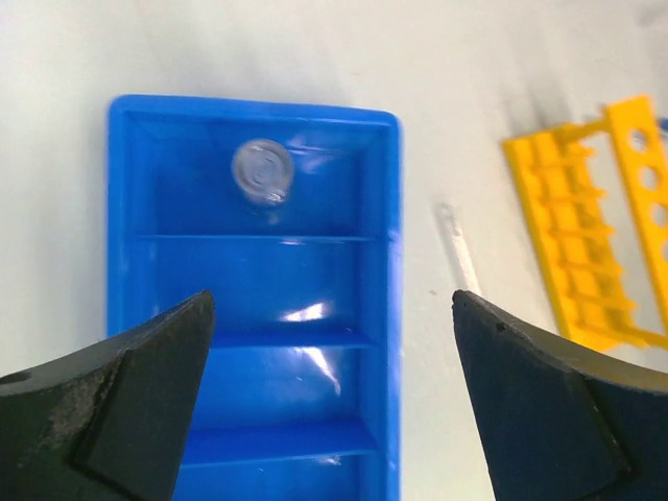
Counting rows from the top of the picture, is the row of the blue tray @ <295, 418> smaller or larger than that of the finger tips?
larger
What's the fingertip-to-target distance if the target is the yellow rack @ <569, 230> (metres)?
0.330 m
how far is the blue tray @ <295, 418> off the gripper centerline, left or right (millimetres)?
left by 35 mm
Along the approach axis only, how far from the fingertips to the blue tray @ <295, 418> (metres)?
0.036 m
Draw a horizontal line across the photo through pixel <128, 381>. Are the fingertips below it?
no
